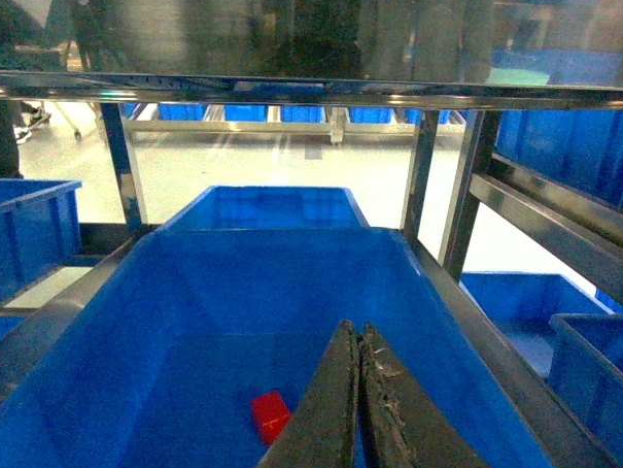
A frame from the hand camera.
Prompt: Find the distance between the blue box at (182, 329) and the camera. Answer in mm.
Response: 566 mm.

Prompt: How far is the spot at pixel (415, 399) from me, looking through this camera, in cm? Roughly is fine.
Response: 7 cm.

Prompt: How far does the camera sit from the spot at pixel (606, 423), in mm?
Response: 615 mm.

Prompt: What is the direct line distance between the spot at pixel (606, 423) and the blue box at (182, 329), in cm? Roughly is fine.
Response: 64 cm.

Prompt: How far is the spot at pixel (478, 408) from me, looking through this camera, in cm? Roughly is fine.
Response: 28 cm.

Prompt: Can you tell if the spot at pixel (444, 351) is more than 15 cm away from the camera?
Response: Yep.

